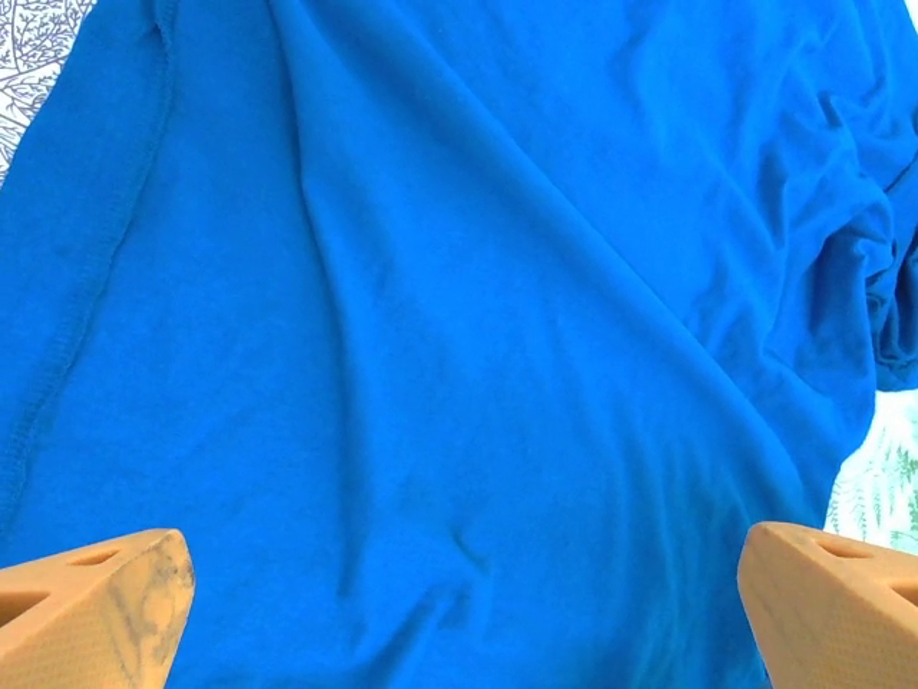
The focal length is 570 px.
Only counting the approach direction, the blue t-shirt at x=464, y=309 is forward of the fingertip plane by 16 cm.
